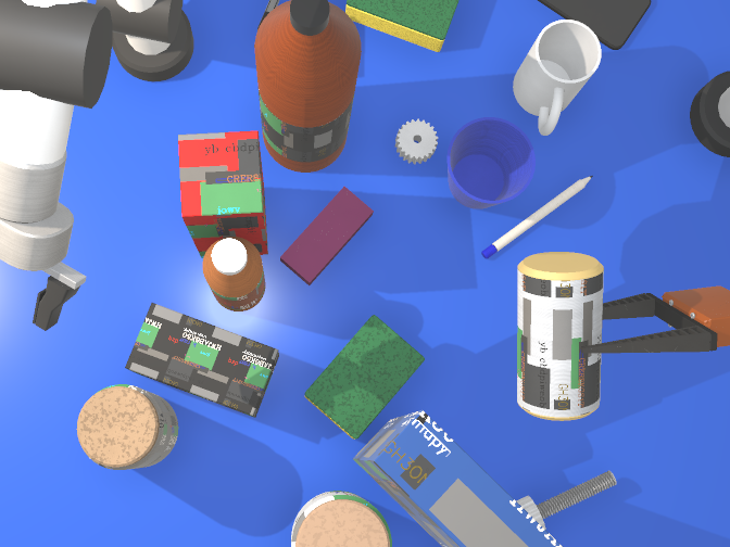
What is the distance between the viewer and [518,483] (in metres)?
1.051

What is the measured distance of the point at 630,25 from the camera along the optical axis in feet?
3.712

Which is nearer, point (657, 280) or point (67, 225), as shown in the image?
point (67, 225)

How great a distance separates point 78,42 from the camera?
0.611 meters

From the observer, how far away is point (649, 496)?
1058mm

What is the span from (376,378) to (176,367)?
19.2cm

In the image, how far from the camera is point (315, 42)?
0.814m

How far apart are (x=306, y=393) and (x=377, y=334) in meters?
0.089

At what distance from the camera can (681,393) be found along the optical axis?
107.7 centimetres

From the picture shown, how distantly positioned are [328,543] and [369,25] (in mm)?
537

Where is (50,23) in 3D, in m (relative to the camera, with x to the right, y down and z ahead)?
(-0.183, -0.146, 0.612)

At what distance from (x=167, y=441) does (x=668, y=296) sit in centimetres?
46.2

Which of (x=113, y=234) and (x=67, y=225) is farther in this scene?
(x=113, y=234)

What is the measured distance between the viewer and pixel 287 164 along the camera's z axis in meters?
1.071

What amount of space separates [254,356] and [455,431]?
0.222 metres

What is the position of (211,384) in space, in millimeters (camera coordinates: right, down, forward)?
(-143, 103, 976)

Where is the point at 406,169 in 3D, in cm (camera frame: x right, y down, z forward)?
(4.4, -10.8, 109.6)

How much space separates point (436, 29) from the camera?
108.2 cm

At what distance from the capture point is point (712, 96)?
1.096 m

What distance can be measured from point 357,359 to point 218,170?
25.0cm
